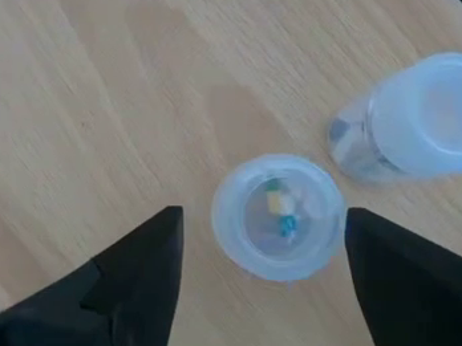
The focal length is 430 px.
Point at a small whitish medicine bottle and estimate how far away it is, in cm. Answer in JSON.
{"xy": [426, 129], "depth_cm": 10.9}
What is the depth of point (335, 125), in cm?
16.2
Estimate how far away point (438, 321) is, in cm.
6.8
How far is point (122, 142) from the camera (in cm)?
16.3
